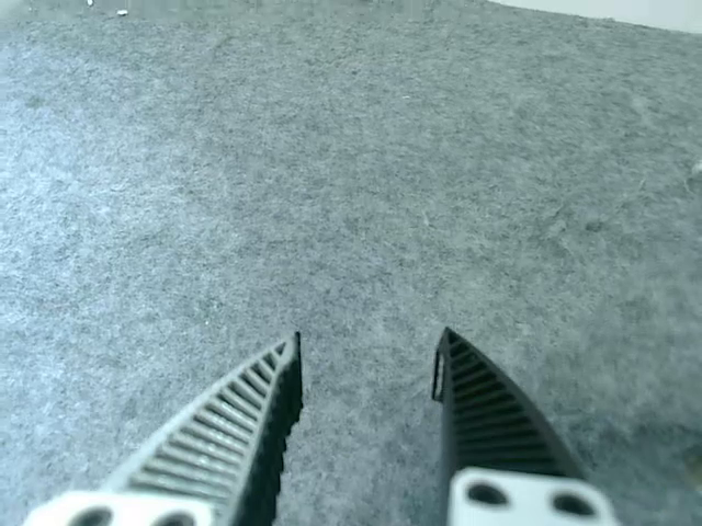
Query: Estimate depth: point (539, 308).
Result: The distance from the camera to point (539, 308) is 0.256m.
Query: I want to know how far point (559, 284) is from the camera.
Result: Point (559, 284) sits 0.264m from the camera.
Query: What's the z-distance of point (462, 288) from the camera?
Result: The distance from the camera to point (462, 288) is 0.264m.
Query: depth of point (24, 504)
Result: From the lens, point (24, 504) is about 0.211m away.
